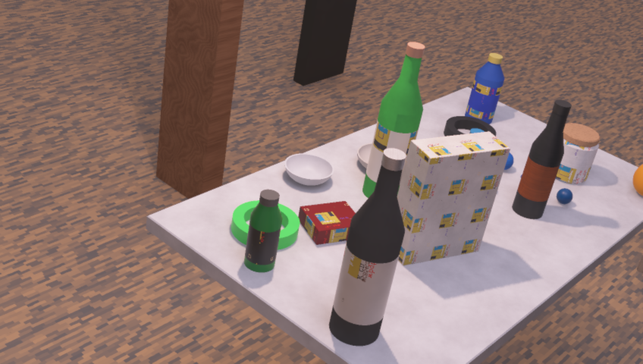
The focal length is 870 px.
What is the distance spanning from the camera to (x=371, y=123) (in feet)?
11.741

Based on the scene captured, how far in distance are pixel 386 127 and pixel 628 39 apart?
3965 mm

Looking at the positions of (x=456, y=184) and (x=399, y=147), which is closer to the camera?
(x=456, y=184)

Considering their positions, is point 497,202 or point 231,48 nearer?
point 497,202

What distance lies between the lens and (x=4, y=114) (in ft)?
10.393

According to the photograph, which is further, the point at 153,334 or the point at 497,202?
the point at 153,334

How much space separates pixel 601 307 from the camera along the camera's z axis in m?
2.734

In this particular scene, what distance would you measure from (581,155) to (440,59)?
8.603 ft

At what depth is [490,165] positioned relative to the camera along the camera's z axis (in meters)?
1.416

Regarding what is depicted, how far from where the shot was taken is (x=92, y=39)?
151.84 inches

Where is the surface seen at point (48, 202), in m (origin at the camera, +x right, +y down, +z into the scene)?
(-0.859, 0.066, 2.738)

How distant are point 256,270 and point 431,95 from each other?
8.761ft

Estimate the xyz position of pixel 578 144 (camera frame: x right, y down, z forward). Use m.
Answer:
(0.516, -0.075, 1.748)

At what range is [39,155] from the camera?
2.964m

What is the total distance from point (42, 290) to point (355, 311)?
141.4cm

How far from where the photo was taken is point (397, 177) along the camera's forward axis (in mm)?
1144

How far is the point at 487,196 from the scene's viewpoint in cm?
145.4
